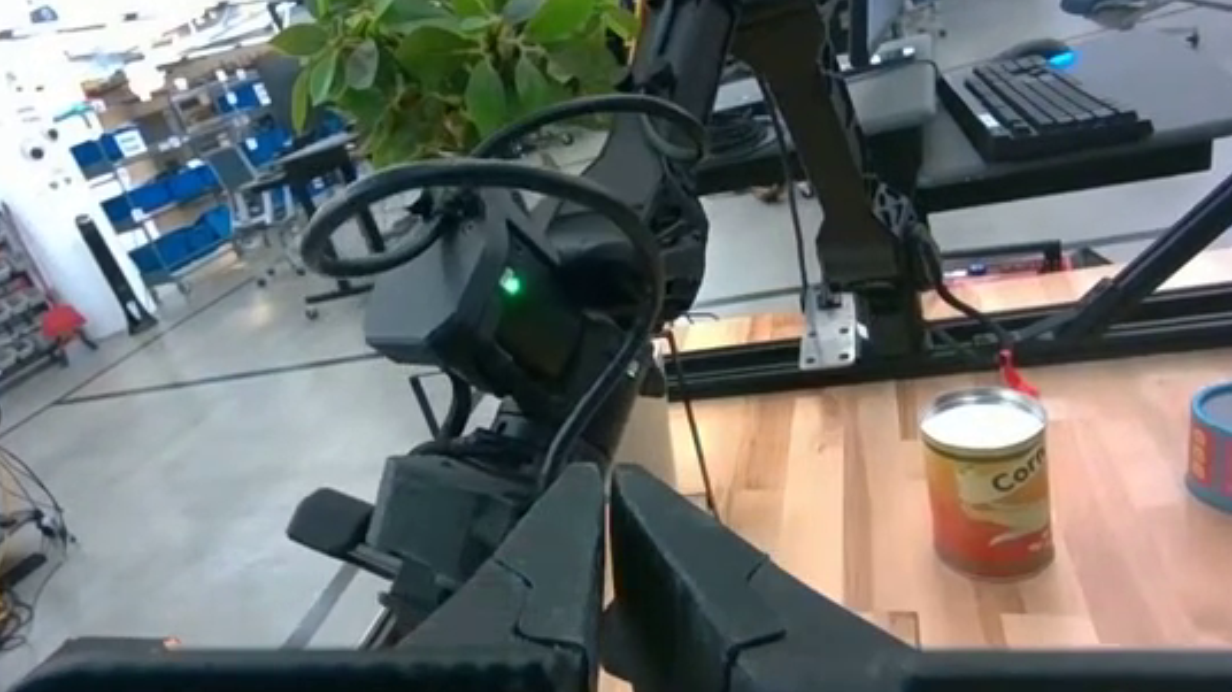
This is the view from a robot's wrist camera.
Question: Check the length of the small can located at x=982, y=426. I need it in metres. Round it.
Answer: I'd say 0.12 m.

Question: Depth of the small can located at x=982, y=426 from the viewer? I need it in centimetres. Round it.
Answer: About 44 cm from the camera.

